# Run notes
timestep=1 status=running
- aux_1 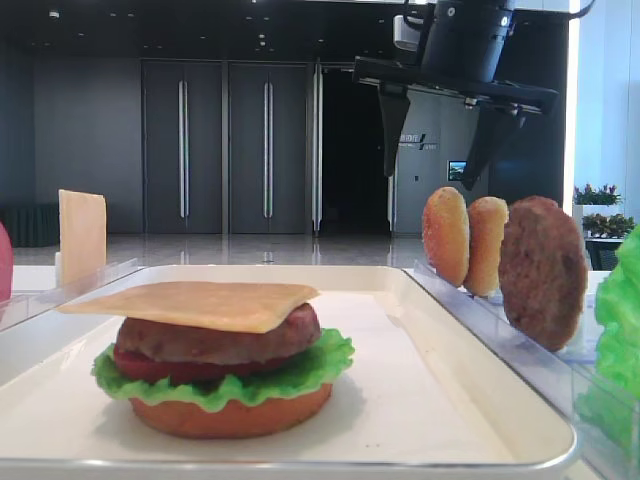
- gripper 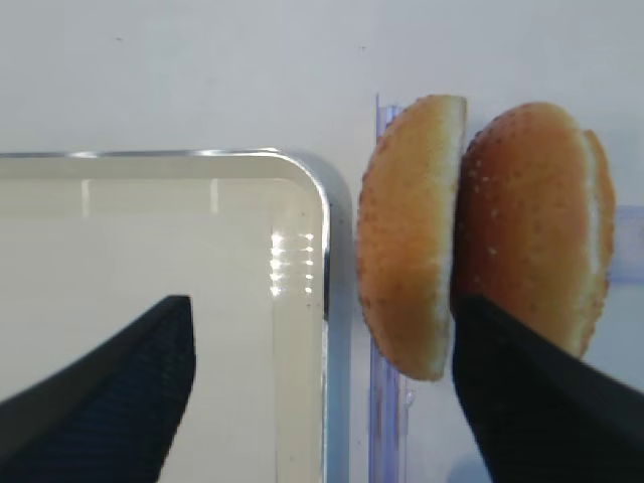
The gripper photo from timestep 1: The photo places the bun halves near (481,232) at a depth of 14.6 cm.
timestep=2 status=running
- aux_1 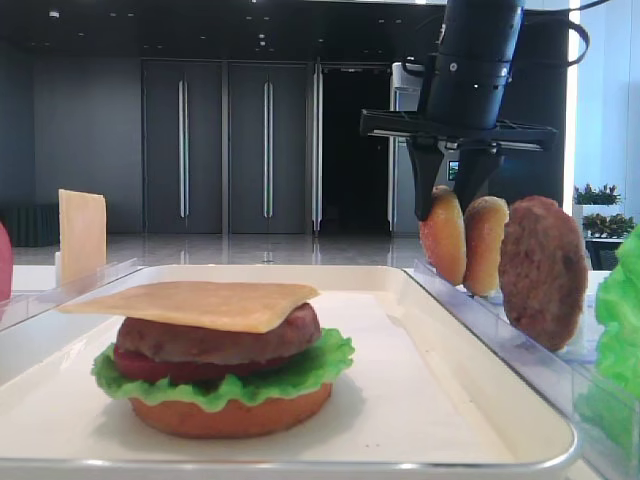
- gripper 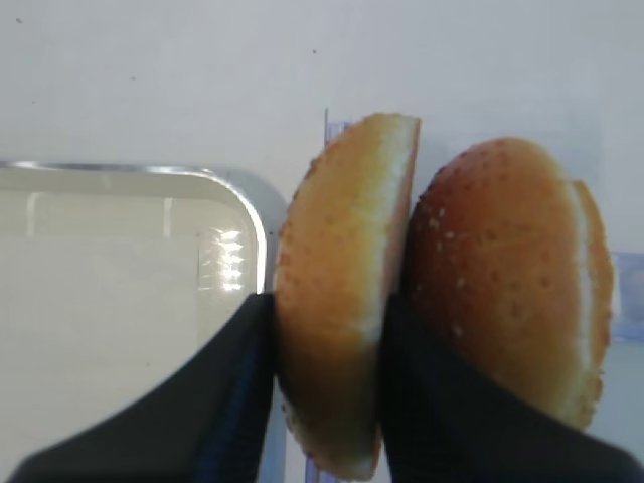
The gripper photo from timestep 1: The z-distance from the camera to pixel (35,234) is 25.6 cm.
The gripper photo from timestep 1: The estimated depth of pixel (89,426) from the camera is 7.2 cm.
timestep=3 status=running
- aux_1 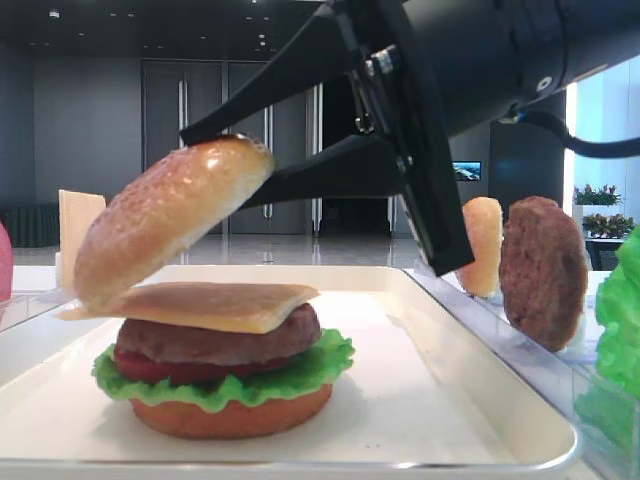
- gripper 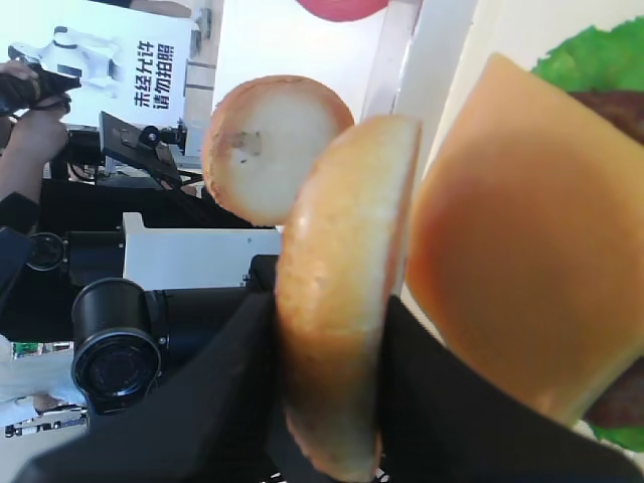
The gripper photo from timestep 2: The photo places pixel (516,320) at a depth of 10.2 cm.
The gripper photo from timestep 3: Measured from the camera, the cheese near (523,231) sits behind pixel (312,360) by 3.8 cm.
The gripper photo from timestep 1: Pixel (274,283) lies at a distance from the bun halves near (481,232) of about 12.0 cm.
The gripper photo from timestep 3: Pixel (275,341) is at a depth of 11.1 cm.
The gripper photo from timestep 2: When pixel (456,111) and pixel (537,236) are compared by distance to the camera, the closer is pixel (537,236).
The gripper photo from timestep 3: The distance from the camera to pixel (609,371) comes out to 11.8 cm.
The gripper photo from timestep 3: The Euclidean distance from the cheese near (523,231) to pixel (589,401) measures 4.6 cm.
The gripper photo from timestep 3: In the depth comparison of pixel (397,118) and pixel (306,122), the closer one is pixel (397,118).
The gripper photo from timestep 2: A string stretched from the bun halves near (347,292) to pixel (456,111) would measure 12.5 cm.
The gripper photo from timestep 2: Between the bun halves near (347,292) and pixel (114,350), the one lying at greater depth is pixel (114,350).
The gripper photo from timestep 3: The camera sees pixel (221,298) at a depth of 44.3 cm.
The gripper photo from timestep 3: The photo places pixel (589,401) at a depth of 12.4 cm.
